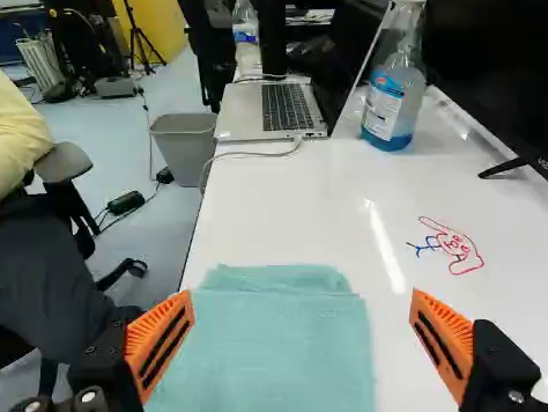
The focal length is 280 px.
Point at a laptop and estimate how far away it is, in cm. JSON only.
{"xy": [260, 110], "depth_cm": 61.0}
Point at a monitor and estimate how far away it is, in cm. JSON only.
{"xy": [538, 37], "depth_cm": 37.2}
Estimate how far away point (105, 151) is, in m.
2.10
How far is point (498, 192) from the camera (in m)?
0.42
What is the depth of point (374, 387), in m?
0.23
